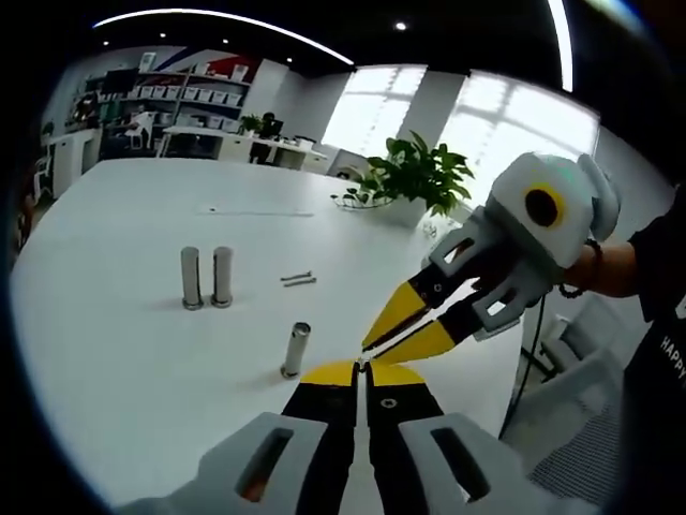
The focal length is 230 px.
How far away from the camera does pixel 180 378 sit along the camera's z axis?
12.7 centimetres

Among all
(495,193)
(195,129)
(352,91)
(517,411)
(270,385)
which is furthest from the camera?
(352,91)

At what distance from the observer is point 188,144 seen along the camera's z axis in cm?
259.8

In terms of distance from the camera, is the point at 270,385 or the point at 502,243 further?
the point at 270,385

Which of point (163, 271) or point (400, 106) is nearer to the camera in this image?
point (163, 271)

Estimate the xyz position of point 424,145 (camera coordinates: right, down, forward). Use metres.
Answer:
(0.256, -0.436, 0.748)

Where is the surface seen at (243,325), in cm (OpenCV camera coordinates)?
(-11.8, 6.7, 20.9)

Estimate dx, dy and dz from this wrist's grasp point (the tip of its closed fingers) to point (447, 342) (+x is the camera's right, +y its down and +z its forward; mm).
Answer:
(48, -12, 1)

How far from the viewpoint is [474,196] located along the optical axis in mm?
2182

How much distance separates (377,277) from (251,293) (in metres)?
0.230

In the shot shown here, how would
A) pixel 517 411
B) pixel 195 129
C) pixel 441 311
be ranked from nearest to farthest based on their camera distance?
1. pixel 517 411
2. pixel 441 311
3. pixel 195 129

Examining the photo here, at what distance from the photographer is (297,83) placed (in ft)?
13.793

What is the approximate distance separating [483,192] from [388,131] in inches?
67.71

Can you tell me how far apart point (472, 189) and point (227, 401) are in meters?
2.633

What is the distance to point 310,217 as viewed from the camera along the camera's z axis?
1.812 ft

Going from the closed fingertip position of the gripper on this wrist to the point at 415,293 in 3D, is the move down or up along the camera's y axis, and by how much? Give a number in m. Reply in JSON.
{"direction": "up", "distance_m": 0.039}

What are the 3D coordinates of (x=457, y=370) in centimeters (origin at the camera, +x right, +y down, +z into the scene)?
(13.6, 14.8, 26.2)

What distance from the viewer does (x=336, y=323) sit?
0.269 m

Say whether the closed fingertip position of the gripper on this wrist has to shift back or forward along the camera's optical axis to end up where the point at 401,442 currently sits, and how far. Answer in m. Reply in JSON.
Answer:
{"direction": "back", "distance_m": 0.067}

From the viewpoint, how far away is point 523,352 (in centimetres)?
178.9

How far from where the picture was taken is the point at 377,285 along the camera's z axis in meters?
0.385

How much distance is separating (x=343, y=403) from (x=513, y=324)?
0.384 feet

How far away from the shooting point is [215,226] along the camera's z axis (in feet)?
1.135

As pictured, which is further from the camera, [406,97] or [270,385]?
[406,97]

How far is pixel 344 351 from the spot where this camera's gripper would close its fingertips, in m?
0.126

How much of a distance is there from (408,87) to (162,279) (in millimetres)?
3753

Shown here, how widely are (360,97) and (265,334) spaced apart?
4.364 meters
